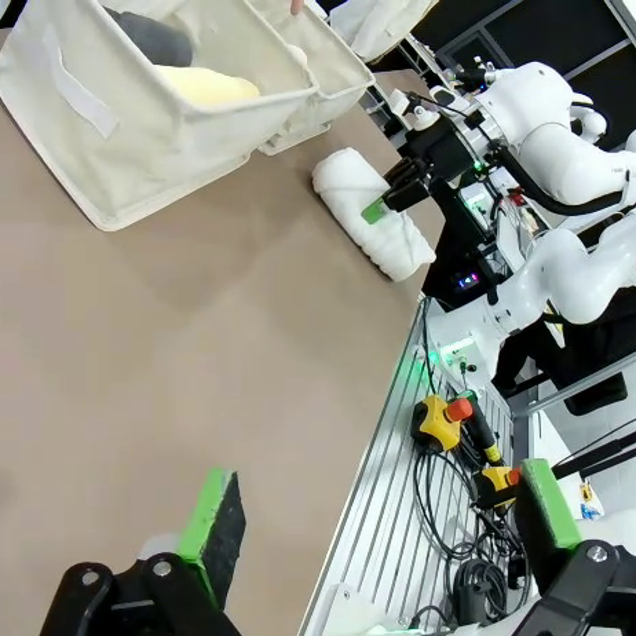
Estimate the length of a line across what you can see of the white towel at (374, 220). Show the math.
True span ≈ 20.7 cm
Opposite edges: (328, 155), (412, 273)
Span in pixels = √((412 - 328)² + (273 - 155)²) = 145 px
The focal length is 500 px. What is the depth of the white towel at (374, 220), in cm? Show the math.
Distance = focal length · true span / span in pixels = 500 · 20.7 / 145 = 71.4 cm
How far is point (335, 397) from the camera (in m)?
0.511
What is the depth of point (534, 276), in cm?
101.8
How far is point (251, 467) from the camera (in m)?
0.381
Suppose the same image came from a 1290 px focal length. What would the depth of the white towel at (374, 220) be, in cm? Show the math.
Distance = focal length · true span / span in pixels = 1290 · 20.7 / 145 = 184.2 cm
